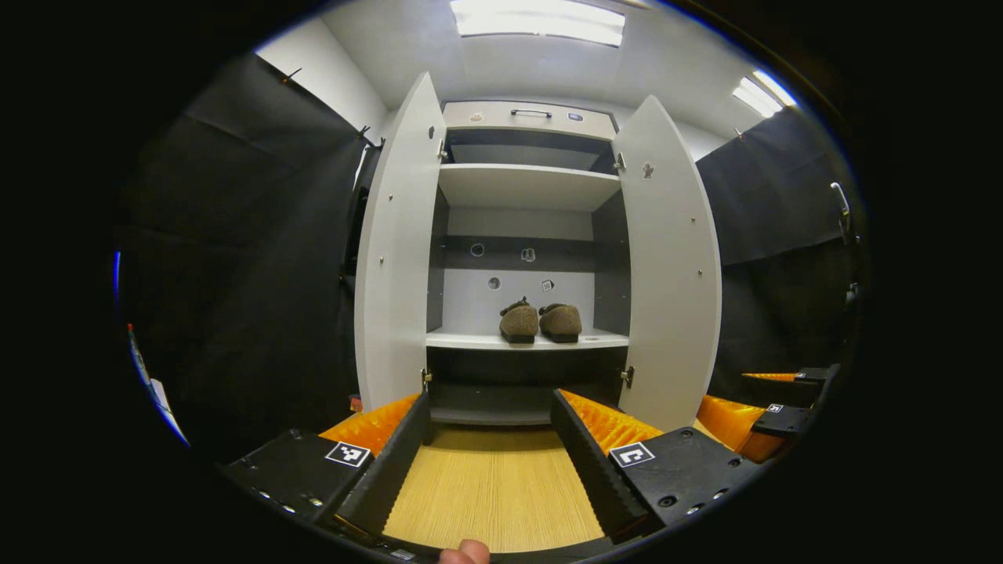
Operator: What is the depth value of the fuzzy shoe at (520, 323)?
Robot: ~50.7 cm.
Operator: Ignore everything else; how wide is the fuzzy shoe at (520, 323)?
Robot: ~8.8 cm.
